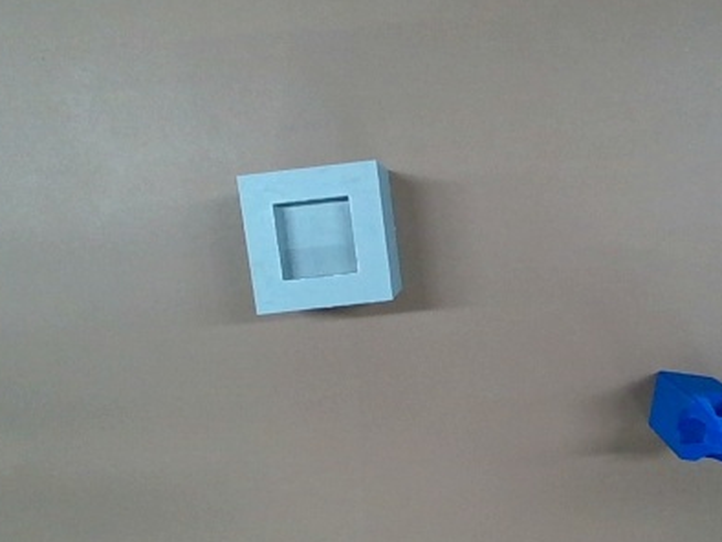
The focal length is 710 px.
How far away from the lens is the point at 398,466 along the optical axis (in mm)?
547

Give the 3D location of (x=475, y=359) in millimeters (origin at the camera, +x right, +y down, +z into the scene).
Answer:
(88, 68, 534)

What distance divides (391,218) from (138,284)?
0.204 m

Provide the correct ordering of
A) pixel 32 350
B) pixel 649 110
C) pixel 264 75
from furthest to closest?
1. pixel 32 350
2. pixel 264 75
3. pixel 649 110

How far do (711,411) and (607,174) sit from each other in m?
0.188

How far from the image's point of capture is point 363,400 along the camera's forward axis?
0.547 metres

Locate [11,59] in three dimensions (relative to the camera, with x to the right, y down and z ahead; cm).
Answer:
(-25.2, -15.3, 56.3)

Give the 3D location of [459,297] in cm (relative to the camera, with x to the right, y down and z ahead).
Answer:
(7.5, 2.0, 53.3)

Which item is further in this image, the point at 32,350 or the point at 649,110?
the point at 32,350

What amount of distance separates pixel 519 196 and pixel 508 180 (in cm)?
1.5

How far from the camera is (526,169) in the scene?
20.49 inches

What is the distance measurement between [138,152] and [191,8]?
112 mm

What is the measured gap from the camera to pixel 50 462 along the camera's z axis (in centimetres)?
58.2

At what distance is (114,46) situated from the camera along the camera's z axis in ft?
1.814

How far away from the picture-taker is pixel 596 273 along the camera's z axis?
51.8 centimetres

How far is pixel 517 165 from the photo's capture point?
1.709 feet

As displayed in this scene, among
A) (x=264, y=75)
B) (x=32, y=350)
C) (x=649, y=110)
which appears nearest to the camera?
(x=649, y=110)

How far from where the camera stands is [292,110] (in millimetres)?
539

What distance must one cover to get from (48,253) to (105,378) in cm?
10.3

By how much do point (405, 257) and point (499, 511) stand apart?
21.5 cm

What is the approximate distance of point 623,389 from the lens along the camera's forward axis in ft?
1.710

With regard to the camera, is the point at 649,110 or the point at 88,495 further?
the point at 88,495
